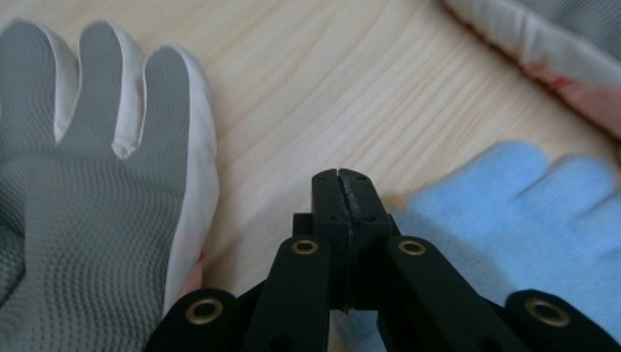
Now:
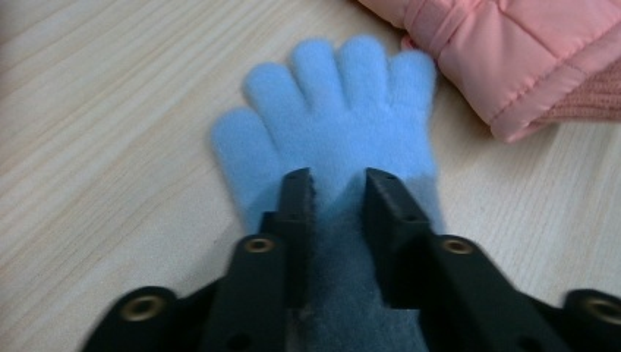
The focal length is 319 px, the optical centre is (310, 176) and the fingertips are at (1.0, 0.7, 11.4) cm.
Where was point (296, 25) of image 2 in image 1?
[496, 125]
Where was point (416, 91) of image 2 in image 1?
out of view
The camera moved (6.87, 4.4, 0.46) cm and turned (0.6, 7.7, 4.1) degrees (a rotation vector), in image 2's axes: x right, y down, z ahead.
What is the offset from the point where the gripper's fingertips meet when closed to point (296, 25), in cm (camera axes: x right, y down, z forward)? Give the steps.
Same point in image 1: (496, 125)
Lens distortion: small
Corrected for the turn = (496, 125) rotated by (-0.6, -7.7, -4.1) degrees = (439, 121)
Disparity in x = 439 - 296 = 143 px
Pixels from centre = 439 - 310 = 129 px
Depth = (focal length × move right - pixels from centre × move ahead) / disparity = (319 × 6.87 - 129 × 0.46) / 143 = (2191.53 - 59.34) / 143 = 2132.19 / 143 = 14.9 cm
Right of the camera = (x - centre x) × depth / focal length = (296 - 310) × 14.9 / 319 = -0.7 cm
Down from the camera = (y - centre y) × depth / focal length = (25 - 176) × 14.9 / 319 = -7.1 cm
From the fingertips = (right, down, depth) - fingertips = (-0.7, -7.1, 14.9) - (1.0, 0.7, 11.4) = (-1.7, -7.8, 3.5) cm
Would the fingertips close on that exact spot? no
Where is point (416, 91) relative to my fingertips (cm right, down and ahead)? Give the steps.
Same point in image 1: out of view, so can't triangulate
Estimated depth ≈ 11.6 cm
Right of the camera = (x - centre x) × depth / focal length = (416 - 310) × 11.6 / 319 = 3.9 cm
Down from the camera = (y - centre y) × depth / focal length = (91 - 176) × 11.6 / 319 = -3.1 cm
From the fingertips = (right, down, depth) - fingertips = (3.9, -3.1, 11.6) - (1.0, 0.7, 11.4) = (2.9, -3.8, 0.2) cm
Would the fingertips close on that exact spot? no
